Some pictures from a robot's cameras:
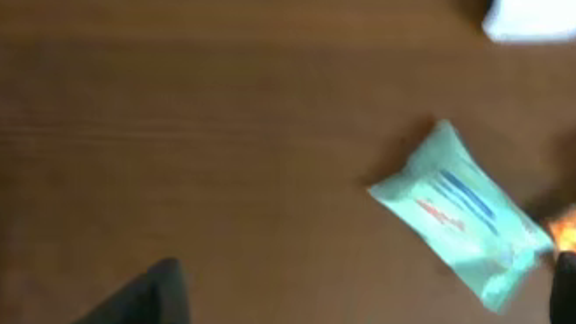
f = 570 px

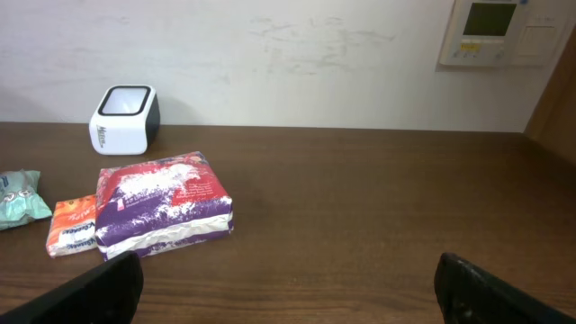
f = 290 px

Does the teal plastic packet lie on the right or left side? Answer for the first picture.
Right

